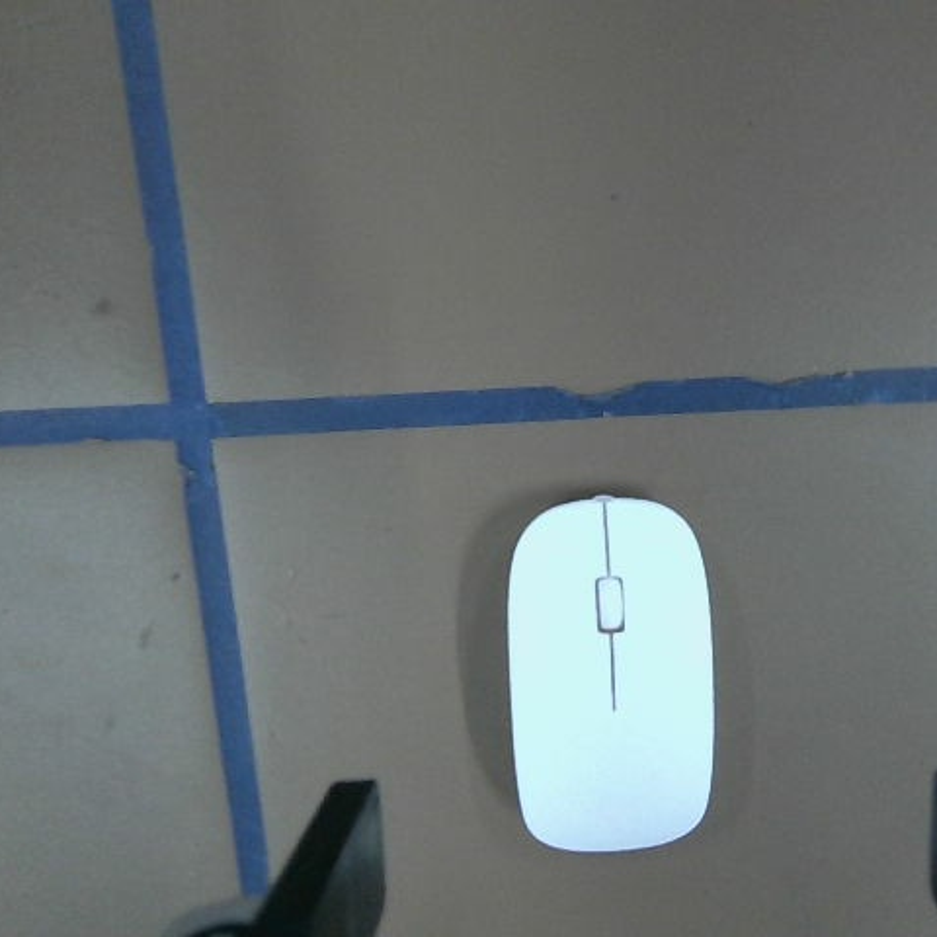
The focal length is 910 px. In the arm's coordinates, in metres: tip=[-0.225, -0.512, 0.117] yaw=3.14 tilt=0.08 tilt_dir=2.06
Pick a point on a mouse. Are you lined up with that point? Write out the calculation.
Mouse: pixel (608, 596)
Where the gripper would land: (614, 620)
Gap right in the image ≈ -0.001 m
Gap up in the image ≈ 0.006 m
Image right, in the arm's axes = (cos(yaw), sin(yaw)) = (cos(3.14), sin(3.14)) = (-1.000, 0.002)
Image up, in the arm's axes = (-sin(yaw), cos(yaw)) = (-0.002, -1.000)
Move = gap right × image right + gap up × image up = -0.001 × (-1.000, 0.002) + 0.006 × (-0.002, -1.000) = (0.001, -0.006) m
Goal = tip + move = (-0.225, -0.512) + (0.001, -0.006) = (-0.224, -0.518) m
Distance to move = √(0.001² + (-0.006)²) = 0.006 m
Lined up (within 0.02 m)? 0.006 < 0.02, so yes
